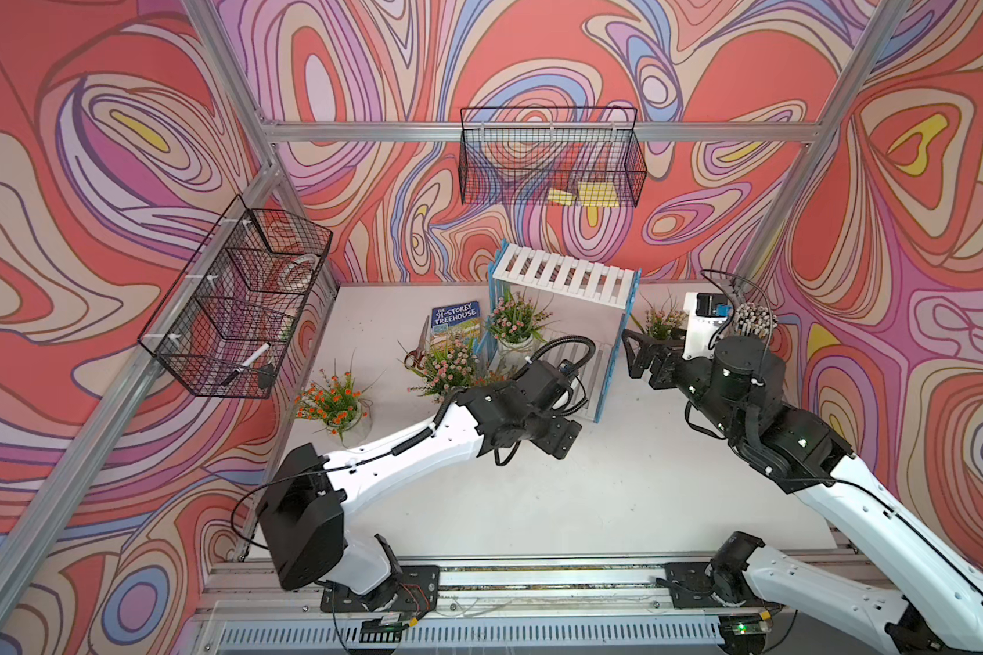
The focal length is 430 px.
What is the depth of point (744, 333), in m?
0.916
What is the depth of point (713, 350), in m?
0.487
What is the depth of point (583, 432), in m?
0.939
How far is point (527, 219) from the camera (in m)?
1.118
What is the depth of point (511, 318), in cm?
92.5
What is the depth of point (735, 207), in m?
1.095
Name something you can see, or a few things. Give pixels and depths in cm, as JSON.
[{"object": "blue treehouse book", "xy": [449, 324], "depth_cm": 111.0}]
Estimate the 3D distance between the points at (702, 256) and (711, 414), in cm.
81.4
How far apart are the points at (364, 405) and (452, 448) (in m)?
0.501
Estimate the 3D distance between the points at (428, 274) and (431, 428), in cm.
80.0
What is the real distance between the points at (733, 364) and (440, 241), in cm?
87.1
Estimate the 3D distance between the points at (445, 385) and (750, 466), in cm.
54.8
